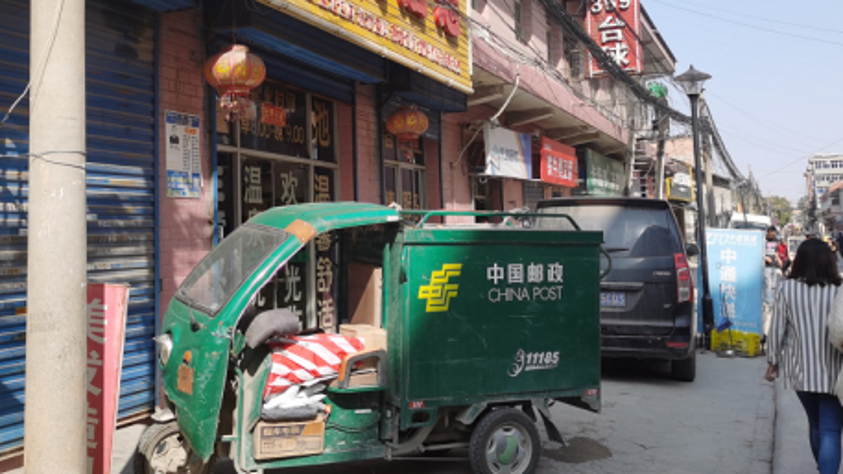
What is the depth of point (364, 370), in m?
5.250
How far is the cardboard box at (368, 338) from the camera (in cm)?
560.5
